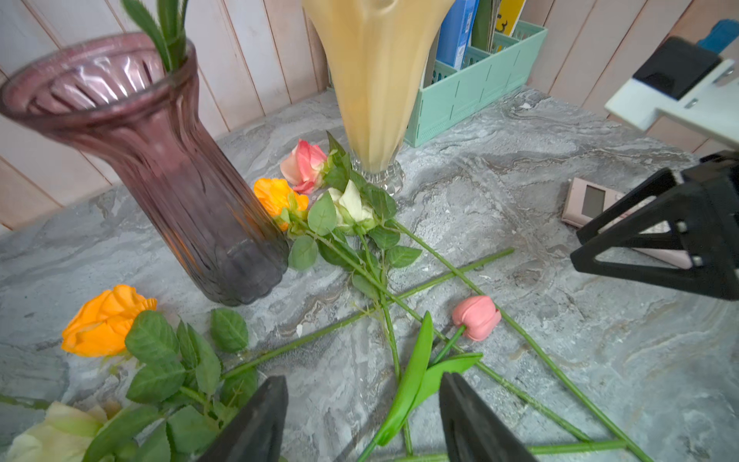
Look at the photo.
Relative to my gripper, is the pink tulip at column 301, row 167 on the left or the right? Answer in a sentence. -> To reach the pink tulip at column 301, row 167, the hand has to go left.
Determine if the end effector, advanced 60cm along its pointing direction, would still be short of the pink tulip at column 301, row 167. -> No
